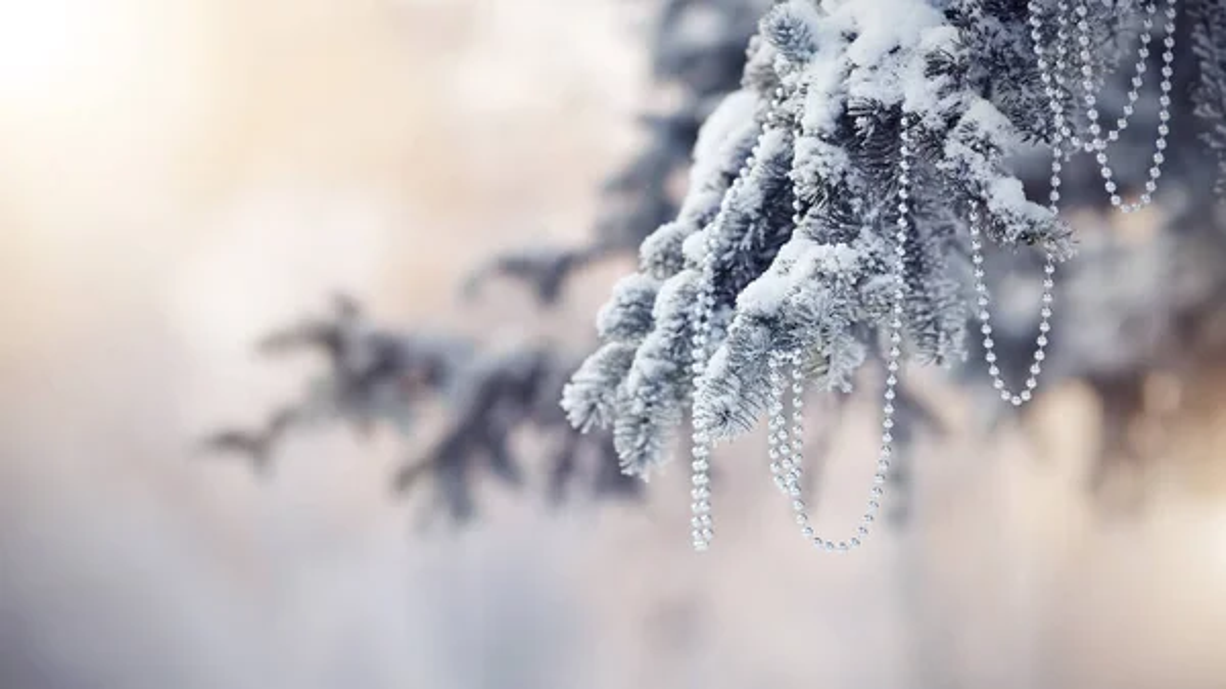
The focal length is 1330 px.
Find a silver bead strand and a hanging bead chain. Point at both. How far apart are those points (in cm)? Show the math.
Silver bead strand: pixel (703, 352), depth: about 65.9 cm
Hanging bead chain: pixel (791, 364), depth: about 66.4 cm
Offset in the image plane: about 4.4 cm
Depth offset = 66.4 - 65.9 = 0.5 cm
Straight-line distance = sqrt(offset in the image plane^2 + depth offset^2) = sqrt(4.4^2 + 0.5^2) = 4.4 cm
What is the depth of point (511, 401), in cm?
93.2
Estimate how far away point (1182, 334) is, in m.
0.911
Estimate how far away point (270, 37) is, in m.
0.914
